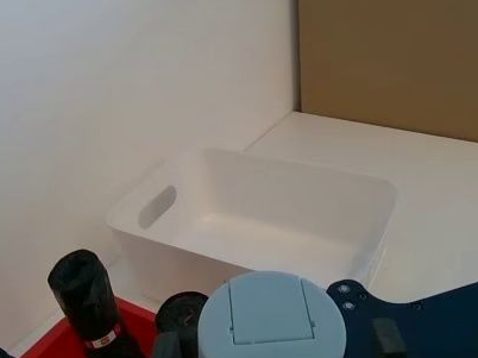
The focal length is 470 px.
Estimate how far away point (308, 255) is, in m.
0.615
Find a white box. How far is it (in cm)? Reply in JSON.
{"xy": [219, 214], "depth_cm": 68.9}
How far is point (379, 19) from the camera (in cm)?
81.9
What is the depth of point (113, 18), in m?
0.550
